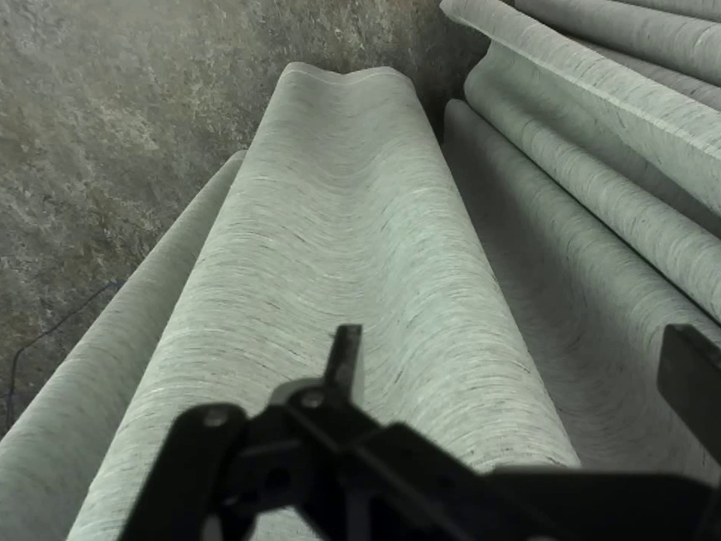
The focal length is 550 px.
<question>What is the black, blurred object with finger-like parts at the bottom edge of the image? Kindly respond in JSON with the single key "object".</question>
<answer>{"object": "gripper"}</answer>
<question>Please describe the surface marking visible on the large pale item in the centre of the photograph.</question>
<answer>It is covered in fine, irregular darker streaks running across its width.</answer>
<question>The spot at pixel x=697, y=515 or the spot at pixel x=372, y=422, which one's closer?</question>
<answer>the spot at pixel x=697, y=515</answer>
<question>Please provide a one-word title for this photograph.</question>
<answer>Fabric</answer>
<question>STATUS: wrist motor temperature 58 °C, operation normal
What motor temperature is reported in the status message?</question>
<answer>58 °C</answer>
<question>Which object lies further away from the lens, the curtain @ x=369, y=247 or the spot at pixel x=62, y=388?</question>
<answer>the curtain @ x=369, y=247</answer>
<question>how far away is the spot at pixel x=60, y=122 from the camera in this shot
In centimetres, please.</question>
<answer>147.6cm</answer>
